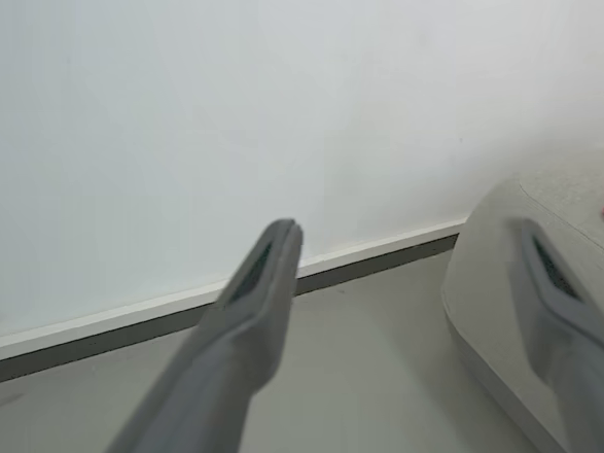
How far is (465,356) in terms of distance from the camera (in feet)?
2.251

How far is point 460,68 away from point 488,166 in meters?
0.232

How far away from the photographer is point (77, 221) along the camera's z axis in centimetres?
62.2

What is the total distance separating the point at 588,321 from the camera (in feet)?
0.239

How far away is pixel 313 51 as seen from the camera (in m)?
0.615

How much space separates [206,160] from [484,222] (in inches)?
14.05

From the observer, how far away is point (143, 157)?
1.997ft

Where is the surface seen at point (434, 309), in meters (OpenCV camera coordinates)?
(0.229, 0.144, 0.848)

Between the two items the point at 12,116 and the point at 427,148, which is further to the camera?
the point at 427,148

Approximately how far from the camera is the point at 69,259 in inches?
25.44

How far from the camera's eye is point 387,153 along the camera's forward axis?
0.763 m

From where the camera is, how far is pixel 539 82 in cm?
81.9

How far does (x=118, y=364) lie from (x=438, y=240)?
1.858ft

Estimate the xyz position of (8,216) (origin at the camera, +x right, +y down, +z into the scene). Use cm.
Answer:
(-31.0, -1.2, 58.7)

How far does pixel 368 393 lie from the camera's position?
71.4cm

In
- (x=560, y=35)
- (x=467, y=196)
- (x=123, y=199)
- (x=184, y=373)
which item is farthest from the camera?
(x=467, y=196)

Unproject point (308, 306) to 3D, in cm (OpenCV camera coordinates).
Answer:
(1.3, 13.1, 84.0)

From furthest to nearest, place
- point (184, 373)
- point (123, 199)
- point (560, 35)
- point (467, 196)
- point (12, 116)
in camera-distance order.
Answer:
point (467, 196)
point (560, 35)
point (123, 199)
point (12, 116)
point (184, 373)

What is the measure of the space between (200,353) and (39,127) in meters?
0.540

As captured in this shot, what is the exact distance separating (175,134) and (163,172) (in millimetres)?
51

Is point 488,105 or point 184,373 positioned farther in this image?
point 488,105

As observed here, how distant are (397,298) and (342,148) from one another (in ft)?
0.978
